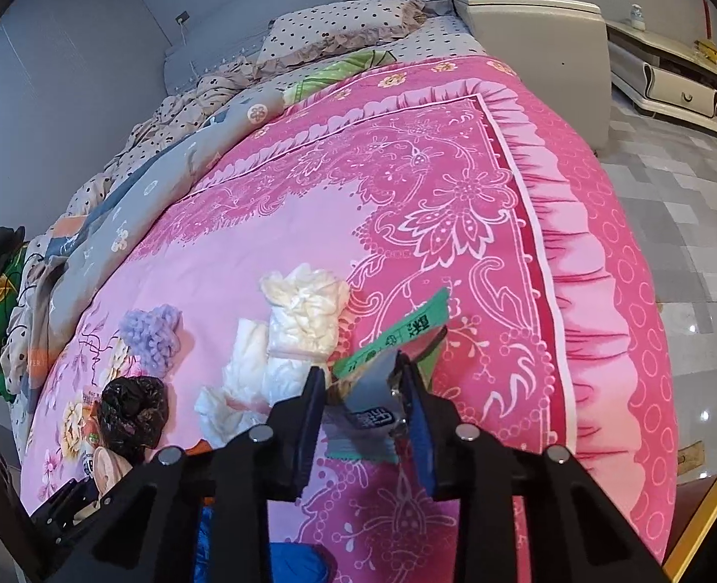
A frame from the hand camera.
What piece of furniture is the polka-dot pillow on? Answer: On the bed
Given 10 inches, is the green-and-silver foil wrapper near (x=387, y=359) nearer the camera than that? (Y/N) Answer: Y
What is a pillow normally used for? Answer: Resting the head
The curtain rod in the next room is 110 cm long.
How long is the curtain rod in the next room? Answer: The curtain rod in the next room is 110 cm long.
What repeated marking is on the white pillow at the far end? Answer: Dots
